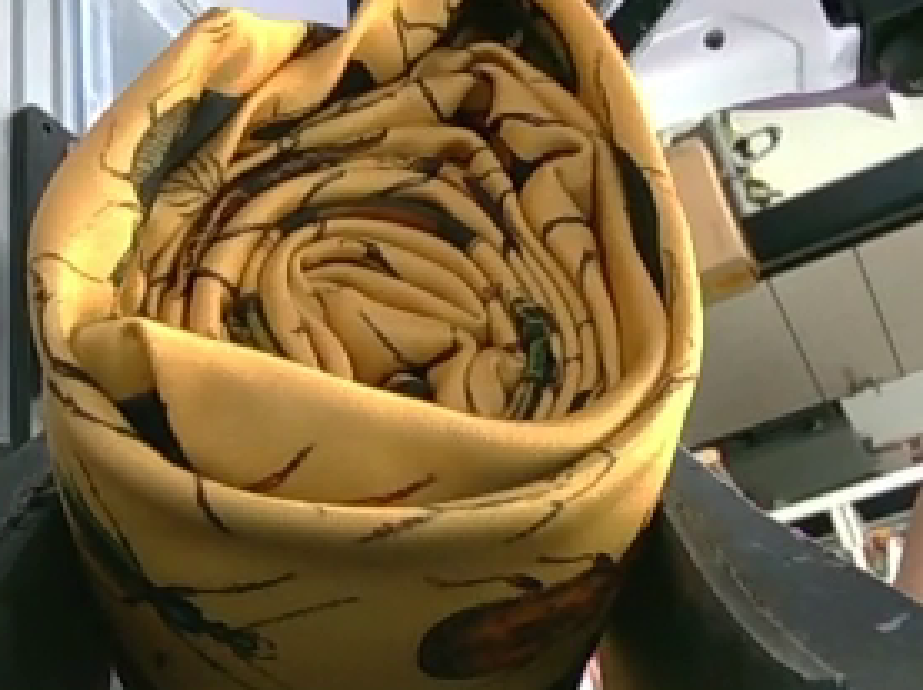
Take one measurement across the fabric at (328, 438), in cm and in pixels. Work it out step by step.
Actual size ~ 5.2 cm
Edge pixels: (68, 512), (697, 335)
Apparent size = sqrt((697 - 68)**2 + (512 - 335)**2) = 653 px
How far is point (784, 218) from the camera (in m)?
4.243
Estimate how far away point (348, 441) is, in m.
0.094
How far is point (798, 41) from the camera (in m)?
0.446
